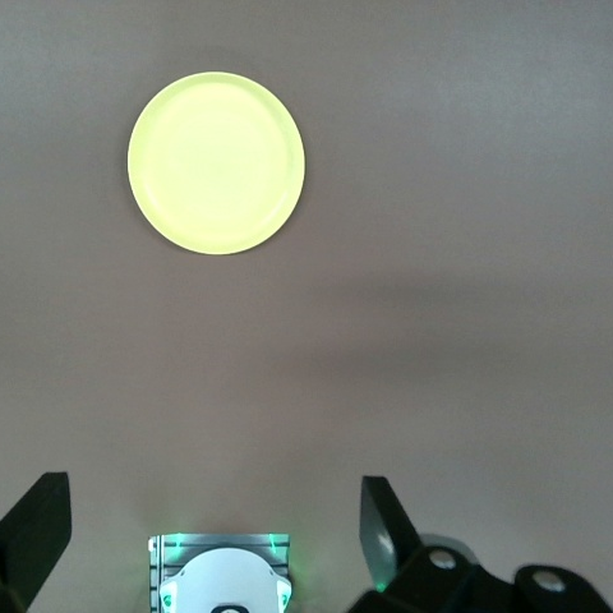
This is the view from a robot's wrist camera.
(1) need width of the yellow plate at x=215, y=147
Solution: 18 centimeters
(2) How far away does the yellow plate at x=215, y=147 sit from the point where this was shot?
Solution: 52 centimeters
